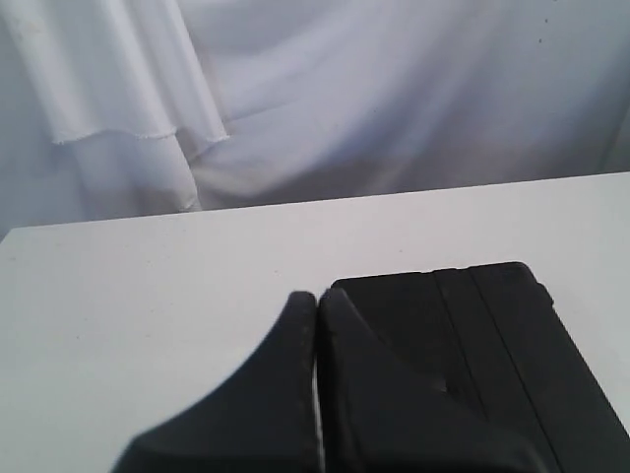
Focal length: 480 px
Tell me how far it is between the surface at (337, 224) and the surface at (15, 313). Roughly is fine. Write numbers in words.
Seventeen inches.
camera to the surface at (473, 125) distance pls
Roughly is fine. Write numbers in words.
Thirty-five inches.
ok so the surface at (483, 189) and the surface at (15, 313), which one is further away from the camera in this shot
The surface at (483, 189).
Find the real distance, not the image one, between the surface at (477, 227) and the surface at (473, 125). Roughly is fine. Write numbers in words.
Twelve inches.
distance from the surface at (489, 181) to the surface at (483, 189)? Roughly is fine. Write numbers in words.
Eleven inches.
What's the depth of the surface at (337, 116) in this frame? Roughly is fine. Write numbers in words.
Thirty-five inches.
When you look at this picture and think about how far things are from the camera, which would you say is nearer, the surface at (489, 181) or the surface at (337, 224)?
The surface at (337, 224).
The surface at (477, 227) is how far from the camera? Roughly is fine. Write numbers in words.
Twenty-six inches.
